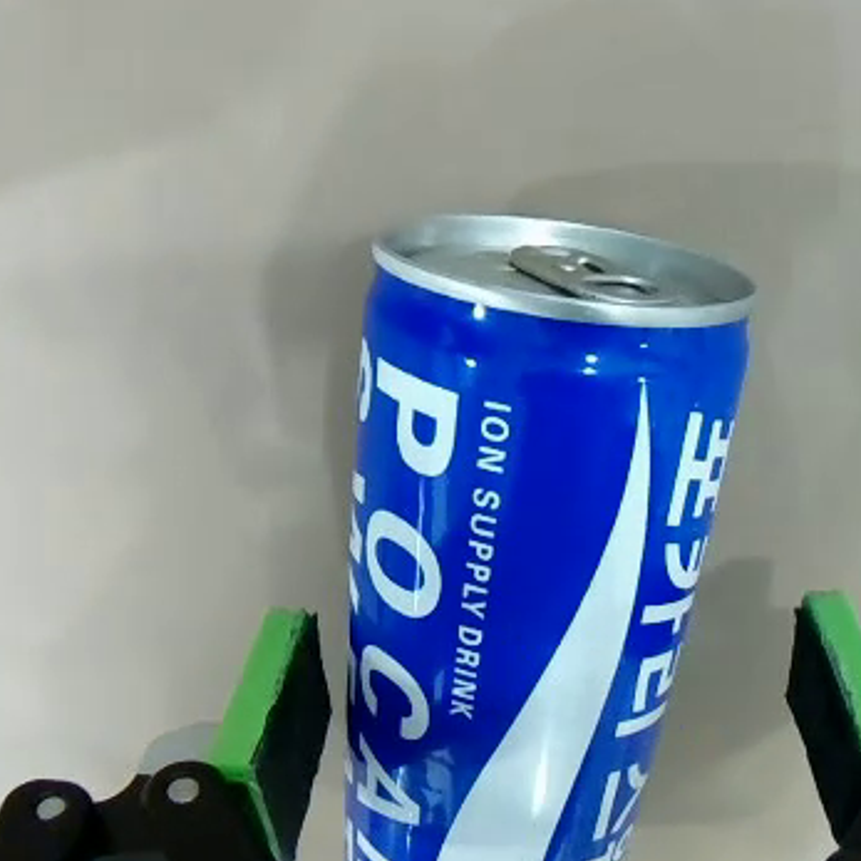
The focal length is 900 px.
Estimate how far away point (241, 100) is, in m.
0.14
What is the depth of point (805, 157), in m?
0.14
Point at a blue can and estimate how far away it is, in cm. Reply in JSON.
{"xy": [552, 365], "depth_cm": 9.8}
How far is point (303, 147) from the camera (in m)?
0.14
